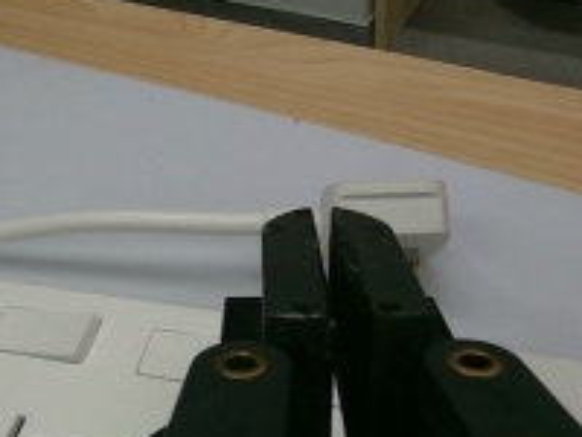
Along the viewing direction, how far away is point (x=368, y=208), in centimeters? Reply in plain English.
Along the camera's viewing axis, point (x=368, y=208) is 17 cm out.

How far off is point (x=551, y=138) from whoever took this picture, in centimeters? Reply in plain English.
The range from the camera to point (x=551, y=138) is 28 cm.

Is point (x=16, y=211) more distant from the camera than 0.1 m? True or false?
True

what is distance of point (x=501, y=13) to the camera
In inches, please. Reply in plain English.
Along the camera's viewing axis, point (x=501, y=13) is 61 in out.

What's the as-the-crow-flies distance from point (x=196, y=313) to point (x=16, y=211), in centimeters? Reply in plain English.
The estimated distance from point (x=16, y=211) to point (x=196, y=313) is 11 cm.

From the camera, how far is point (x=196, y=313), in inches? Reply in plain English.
From the viewpoint of this photo, point (x=196, y=313) is 6 in away.

